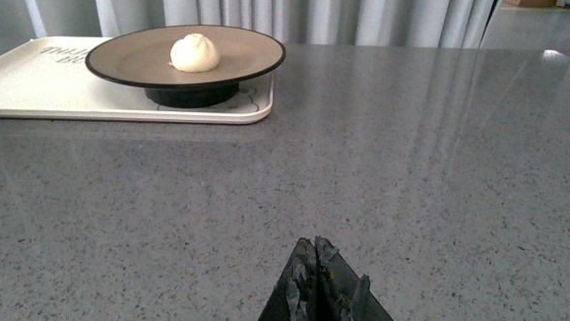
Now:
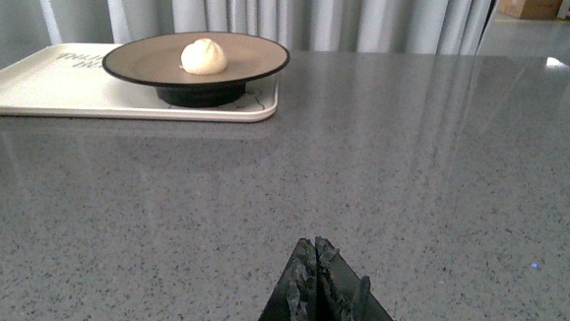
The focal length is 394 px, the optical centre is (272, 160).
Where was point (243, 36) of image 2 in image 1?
[237, 30]
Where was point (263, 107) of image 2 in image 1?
[257, 108]
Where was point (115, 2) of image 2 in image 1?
out of view
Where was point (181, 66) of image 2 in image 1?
[171, 63]
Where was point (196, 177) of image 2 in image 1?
[184, 188]
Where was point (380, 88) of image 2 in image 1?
[380, 85]
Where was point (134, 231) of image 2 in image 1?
[115, 252]
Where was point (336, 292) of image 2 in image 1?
on the gripper
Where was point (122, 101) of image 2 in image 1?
[107, 102]
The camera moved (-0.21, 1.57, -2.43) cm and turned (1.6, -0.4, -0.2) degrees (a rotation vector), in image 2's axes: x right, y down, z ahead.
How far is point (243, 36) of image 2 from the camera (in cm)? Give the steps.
Same point in image 1: (237, 30)
Lens distortion: small
Corrected for the turn = (237, 30) rotated by (-1.6, 0.4, 0.2) degrees = (240, 42)
Parallax in y = 42 - 36 = 6 px, too small to triangulate
Depth by eye ≈ 57.8 cm
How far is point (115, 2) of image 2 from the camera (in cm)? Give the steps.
Same point in image 1: out of view, so can't triangulate
Depth by eye ≈ 64.4 cm
